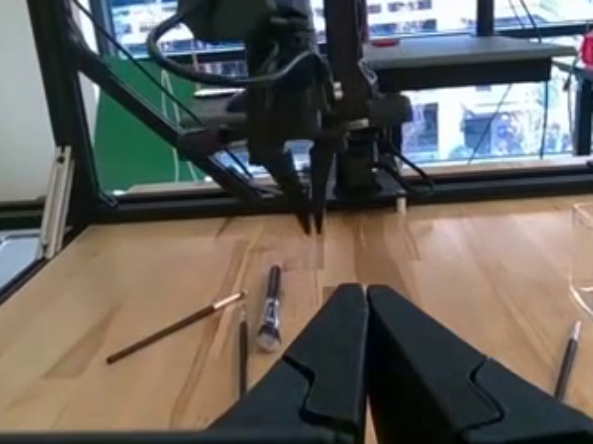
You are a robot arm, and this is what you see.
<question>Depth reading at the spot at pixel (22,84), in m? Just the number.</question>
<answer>3.028</answer>
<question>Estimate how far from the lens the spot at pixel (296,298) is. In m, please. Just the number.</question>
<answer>0.543</answer>
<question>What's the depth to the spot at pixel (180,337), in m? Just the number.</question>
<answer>0.494</answer>
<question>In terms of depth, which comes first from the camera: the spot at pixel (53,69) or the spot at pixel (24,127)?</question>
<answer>spot at pixel (53,69)</answer>
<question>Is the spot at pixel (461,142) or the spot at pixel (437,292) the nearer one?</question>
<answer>spot at pixel (437,292)</answer>
